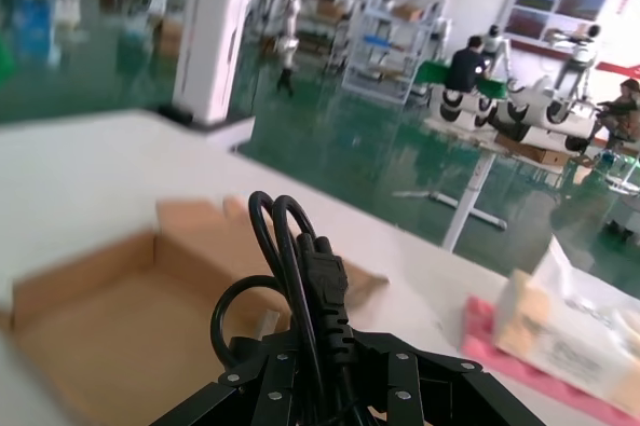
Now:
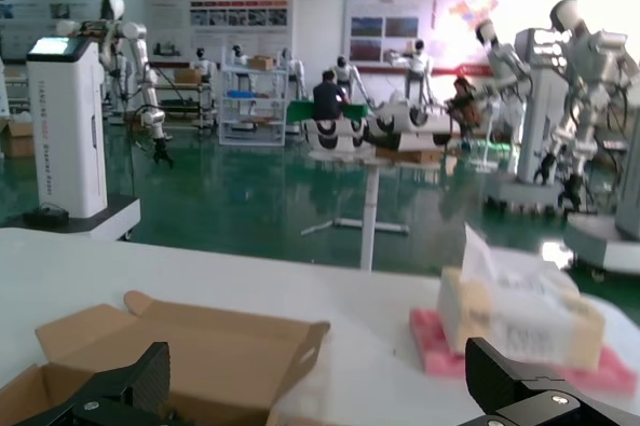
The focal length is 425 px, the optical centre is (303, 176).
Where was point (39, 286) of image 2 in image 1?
[161, 168]
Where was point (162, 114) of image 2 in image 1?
[295, 45]
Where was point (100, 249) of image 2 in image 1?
[213, 153]
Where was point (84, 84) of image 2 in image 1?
[234, 0]
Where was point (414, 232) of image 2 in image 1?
[513, 231]
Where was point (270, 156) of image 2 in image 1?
[387, 111]
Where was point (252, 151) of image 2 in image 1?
[371, 101]
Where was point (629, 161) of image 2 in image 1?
out of view
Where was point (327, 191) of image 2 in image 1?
[434, 162]
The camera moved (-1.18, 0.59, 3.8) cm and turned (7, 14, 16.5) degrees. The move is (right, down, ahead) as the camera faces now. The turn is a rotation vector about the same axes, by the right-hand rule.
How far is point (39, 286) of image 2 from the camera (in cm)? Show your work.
In image 1: (161, 168)
Lens distortion: small
With the camera's turn undone = (161, 168) rotated by (-7, -14, -16.5) degrees = (44, 285)
Parallax in x = 44 − 39 = 5 px, too small to triangulate
Depth ≈ 66.5 cm
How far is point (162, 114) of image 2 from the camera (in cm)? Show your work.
In image 1: (295, 45)
Lens distortion: small
With the camera's turn undone = (295, 45) rotated by (-7, -14, -16.5) degrees = (161, 118)
Parallax in y = 118 − 114 = 4 px, too small to triangulate
Depth ≈ 258.7 cm
